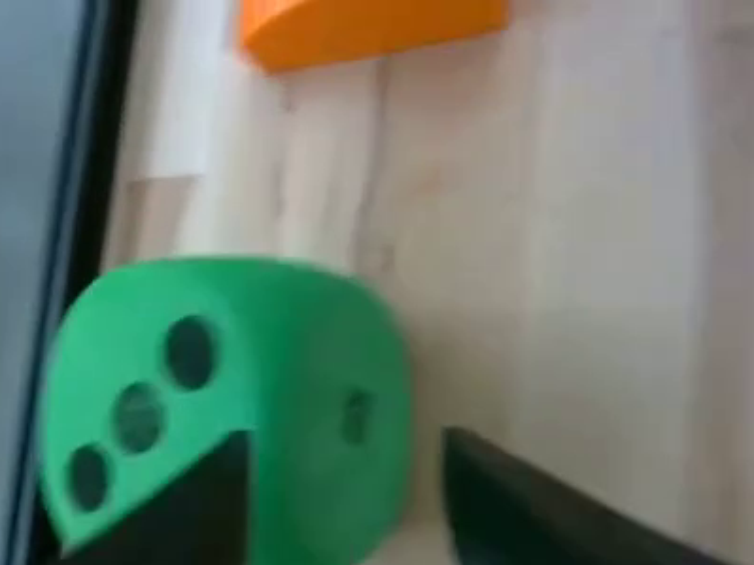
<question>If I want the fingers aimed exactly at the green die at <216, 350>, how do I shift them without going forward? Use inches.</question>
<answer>left: 1.0 in, then up: 0.5 in</answer>
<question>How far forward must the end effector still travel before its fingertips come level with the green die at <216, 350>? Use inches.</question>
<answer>0.6 in</answer>
